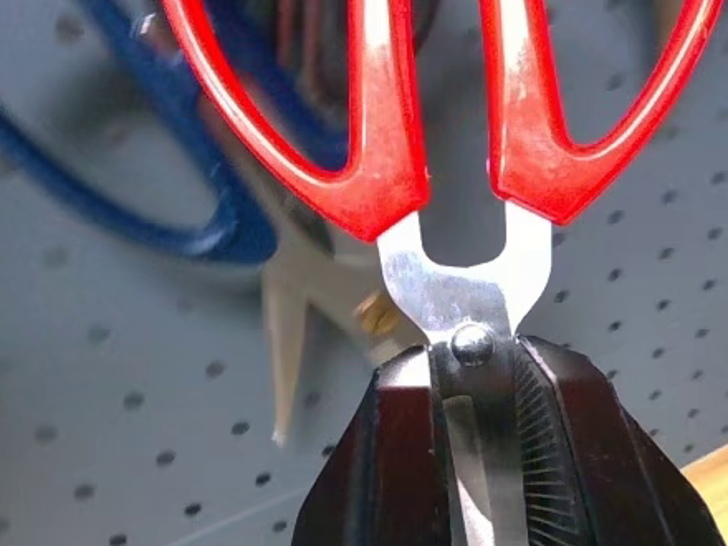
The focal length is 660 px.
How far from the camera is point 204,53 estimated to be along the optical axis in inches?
3.93

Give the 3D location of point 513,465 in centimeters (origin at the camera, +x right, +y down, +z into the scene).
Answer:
(2.3, 2.9, 9.7)

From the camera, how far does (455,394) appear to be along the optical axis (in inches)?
3.82

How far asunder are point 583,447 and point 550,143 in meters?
0.04

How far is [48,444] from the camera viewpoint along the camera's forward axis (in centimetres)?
21.6

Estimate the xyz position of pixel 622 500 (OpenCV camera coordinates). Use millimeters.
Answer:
(26, 23, 63)

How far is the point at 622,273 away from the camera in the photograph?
27.4cm

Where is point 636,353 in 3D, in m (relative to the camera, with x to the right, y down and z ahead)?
(0.131, 0.039, 0.304)

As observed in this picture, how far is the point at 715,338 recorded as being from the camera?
0.32 metres

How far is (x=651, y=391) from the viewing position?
0.32m

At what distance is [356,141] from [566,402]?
0.05 m

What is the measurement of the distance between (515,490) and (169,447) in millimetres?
164

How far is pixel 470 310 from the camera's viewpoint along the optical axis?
97 millimetres

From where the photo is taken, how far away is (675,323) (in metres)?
0.30

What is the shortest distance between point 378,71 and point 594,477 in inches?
2.42

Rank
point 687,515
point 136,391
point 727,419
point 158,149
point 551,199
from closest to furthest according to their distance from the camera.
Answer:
point 687,515, point 551,199, point 158,149, point 136,391, point 727,419

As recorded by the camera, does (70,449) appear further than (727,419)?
No

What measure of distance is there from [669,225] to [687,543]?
236 millimetres

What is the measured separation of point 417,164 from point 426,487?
48 millimetres

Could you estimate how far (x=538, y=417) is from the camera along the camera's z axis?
0.08 metres

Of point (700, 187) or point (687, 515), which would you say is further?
point (700, 187)

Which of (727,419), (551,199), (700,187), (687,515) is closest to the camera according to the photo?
(687,515)

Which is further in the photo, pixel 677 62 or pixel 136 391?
pixel 136 391
